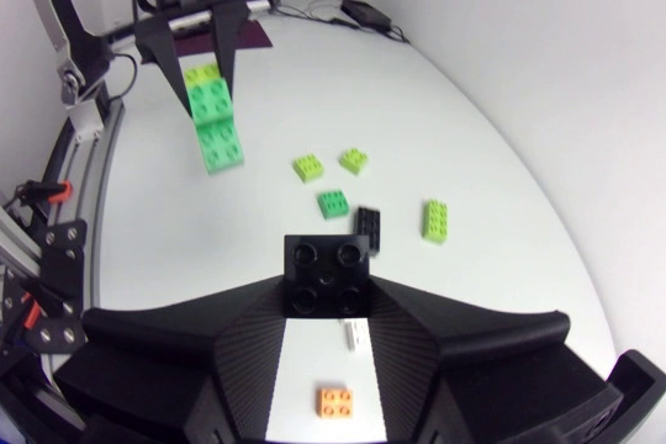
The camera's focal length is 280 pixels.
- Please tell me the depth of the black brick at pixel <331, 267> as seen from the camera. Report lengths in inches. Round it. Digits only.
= 4
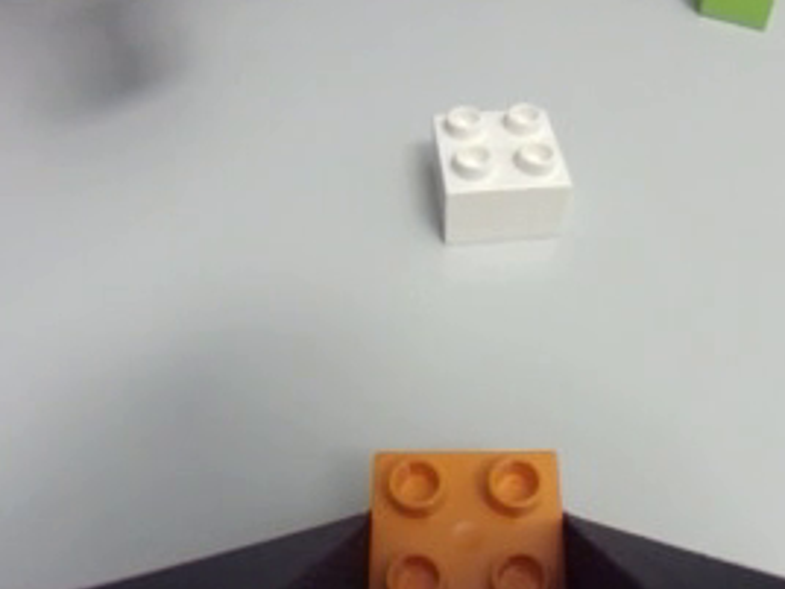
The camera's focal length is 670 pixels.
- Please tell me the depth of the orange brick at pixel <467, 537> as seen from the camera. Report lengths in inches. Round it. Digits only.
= 4
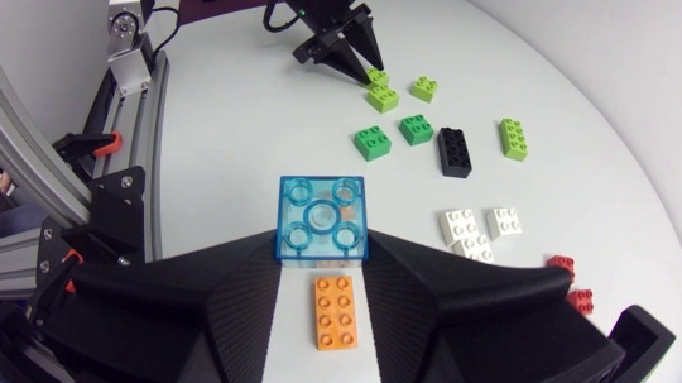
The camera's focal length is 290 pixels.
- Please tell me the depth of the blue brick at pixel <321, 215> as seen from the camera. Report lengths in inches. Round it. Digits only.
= 4
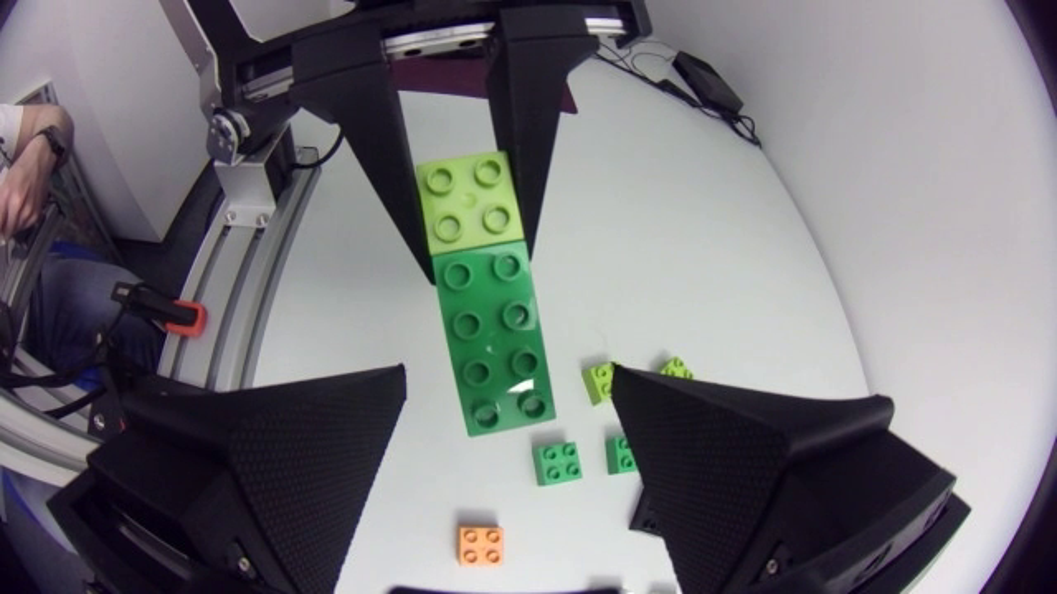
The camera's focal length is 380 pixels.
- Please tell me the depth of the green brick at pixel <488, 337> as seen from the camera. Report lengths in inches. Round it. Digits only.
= 5
